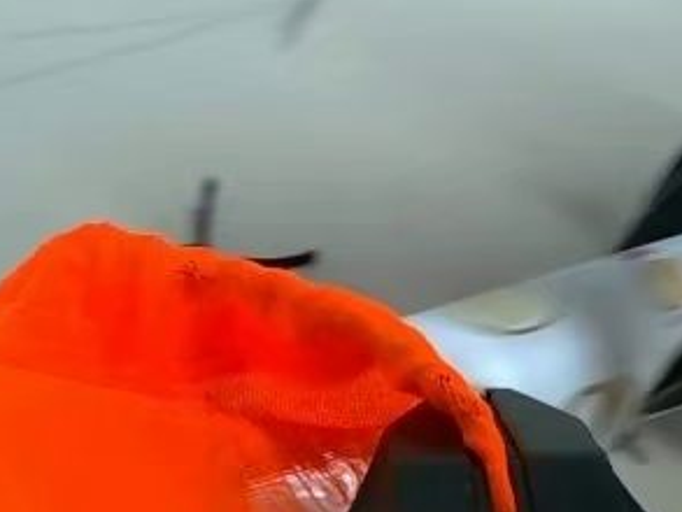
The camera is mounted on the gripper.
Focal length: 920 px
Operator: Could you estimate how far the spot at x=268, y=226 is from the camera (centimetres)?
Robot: 24.2
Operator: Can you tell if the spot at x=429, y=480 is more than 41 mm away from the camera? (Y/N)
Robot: Y
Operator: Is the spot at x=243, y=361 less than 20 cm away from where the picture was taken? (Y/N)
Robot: Y
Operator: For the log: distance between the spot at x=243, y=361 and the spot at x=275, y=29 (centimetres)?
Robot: 23.7
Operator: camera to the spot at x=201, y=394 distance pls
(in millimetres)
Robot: 122
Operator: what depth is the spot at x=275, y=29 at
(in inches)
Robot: 13.3
